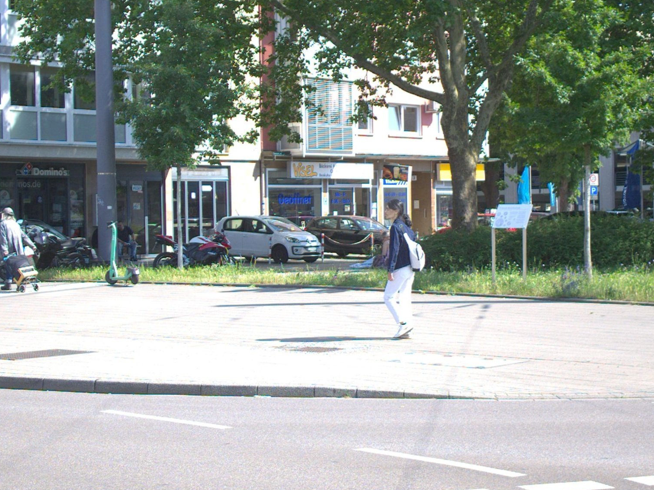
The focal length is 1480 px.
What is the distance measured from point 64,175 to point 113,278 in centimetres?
1868

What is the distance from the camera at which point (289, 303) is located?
2224 cm

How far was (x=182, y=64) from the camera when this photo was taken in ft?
99.2

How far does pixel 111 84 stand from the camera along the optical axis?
1431 inches

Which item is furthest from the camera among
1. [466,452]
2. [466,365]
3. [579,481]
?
[466,365]

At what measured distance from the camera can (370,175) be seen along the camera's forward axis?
56.5 metres

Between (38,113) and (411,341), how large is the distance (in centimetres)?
2726

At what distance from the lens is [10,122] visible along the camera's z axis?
4166 centimetres

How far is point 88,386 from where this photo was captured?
13234mm

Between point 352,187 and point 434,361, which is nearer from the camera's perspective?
point 434,361

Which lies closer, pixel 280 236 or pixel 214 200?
pixel 280 236

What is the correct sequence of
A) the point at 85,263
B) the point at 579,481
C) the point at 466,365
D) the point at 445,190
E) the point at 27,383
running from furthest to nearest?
the point at 445,190 > the point at 85,263 > the point at 466,365 > the point at 27,383 > the point at 579,481

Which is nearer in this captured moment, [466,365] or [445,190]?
[466,365]

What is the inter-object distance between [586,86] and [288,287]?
600 centimetres

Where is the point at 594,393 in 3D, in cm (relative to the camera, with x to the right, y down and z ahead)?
(231, 128, 1284)

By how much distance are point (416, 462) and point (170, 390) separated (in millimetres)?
4400

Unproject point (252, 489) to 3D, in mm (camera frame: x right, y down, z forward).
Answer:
(-406, 1326, 8082)

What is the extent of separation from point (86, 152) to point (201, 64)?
46.7 feet

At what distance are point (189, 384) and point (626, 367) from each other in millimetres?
4531

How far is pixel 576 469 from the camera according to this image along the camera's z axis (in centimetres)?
868

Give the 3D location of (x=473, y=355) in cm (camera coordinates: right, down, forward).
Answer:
(156, 117, 1581)

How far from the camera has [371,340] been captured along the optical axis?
689 inches

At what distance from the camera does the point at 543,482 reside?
27.4ft
